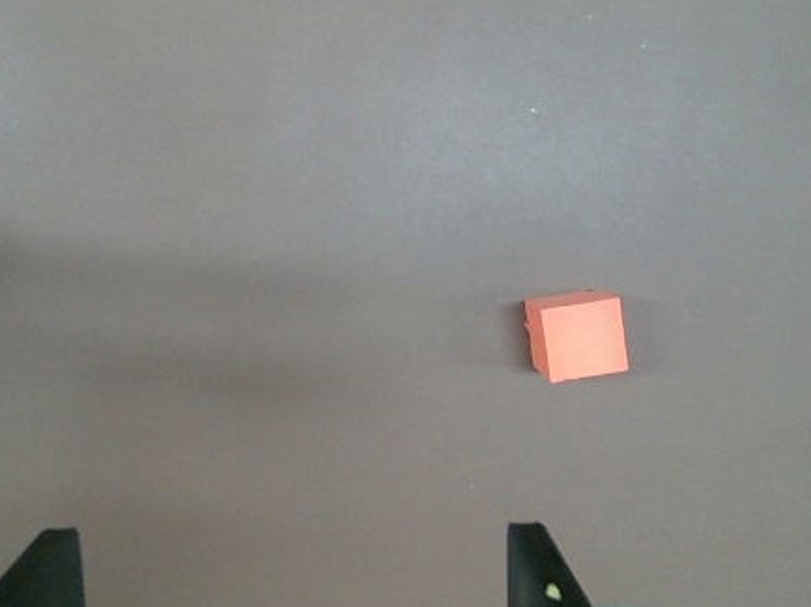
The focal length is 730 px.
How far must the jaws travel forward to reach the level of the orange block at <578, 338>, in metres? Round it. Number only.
0.39

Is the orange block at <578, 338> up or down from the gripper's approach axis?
down

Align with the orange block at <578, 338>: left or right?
right

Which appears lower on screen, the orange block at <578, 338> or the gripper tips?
the gripper tips

